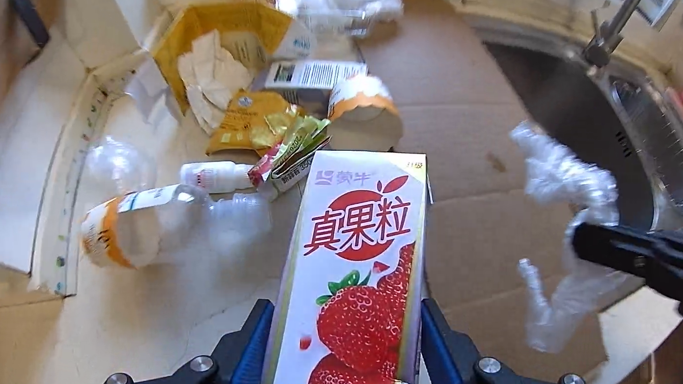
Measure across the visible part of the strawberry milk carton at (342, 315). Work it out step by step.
Real size: about 4.8 cm
Edge pixels: (277, 302), (419, 331)
Apparent size = sqrt((419 - 277)^2 + (331 - 302)^2) = 145 px
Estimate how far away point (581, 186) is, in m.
0.09
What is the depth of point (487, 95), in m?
0.24
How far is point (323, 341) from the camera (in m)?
0.09
